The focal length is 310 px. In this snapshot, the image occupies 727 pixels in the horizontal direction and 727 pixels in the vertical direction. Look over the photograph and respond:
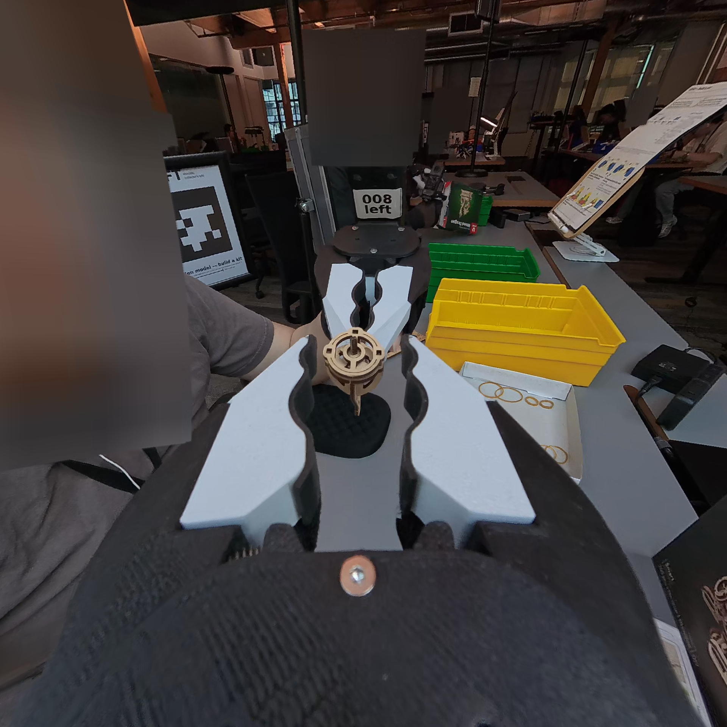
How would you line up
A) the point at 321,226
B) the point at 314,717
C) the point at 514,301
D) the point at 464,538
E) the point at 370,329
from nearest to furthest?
the point at 314,717
the point at 464,538
the point at 370,329
the point at 514,301
the point at 321,226

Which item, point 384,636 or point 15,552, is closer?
point 384,636

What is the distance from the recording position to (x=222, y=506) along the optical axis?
6.5 cm

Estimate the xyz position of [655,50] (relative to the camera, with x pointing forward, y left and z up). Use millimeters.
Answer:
(4687, -4483, 4815)

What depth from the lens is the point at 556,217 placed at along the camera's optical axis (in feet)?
3.644

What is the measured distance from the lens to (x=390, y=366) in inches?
23.50

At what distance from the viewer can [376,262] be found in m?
0.243

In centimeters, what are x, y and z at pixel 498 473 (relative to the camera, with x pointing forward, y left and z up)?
(7.1, -3.1, -2.6)

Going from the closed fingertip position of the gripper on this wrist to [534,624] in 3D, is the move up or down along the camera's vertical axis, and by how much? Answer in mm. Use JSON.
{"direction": "down", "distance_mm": 51}

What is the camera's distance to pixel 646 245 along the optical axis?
10.906 feet

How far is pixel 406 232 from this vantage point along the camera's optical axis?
0.848ft

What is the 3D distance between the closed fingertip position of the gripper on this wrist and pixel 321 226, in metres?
0.710

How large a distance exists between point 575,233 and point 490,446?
1.158 meters

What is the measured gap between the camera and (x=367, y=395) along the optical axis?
508mm

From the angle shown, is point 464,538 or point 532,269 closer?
point 464,538

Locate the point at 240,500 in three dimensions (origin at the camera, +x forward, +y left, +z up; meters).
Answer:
(0.066, 0.027, -0.029)

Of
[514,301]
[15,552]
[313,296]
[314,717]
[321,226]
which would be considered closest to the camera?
[314,717]

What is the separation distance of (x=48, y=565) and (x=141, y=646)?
0.339 m

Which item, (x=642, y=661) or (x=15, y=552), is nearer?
(x=642, y=661)

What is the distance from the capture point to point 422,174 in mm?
1131

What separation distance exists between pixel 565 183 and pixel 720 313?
10.153 feet

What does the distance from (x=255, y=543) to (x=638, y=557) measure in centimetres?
43.3

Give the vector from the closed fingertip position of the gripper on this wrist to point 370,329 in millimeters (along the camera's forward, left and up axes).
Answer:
(36, -6, 8)

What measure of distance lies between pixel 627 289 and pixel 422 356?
3.431 ft

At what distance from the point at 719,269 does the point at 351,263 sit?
4046mm

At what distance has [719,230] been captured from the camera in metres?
2.225

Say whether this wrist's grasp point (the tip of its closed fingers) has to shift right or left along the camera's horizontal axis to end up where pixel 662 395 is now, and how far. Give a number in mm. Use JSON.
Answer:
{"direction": "right", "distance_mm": 495}
